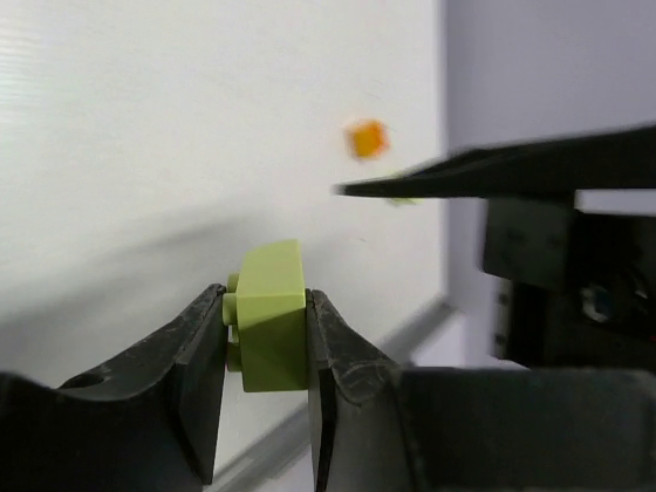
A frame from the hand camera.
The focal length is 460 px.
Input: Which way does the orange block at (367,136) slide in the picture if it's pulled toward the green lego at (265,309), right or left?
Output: left
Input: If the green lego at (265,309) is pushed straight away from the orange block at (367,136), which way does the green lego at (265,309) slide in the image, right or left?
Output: left
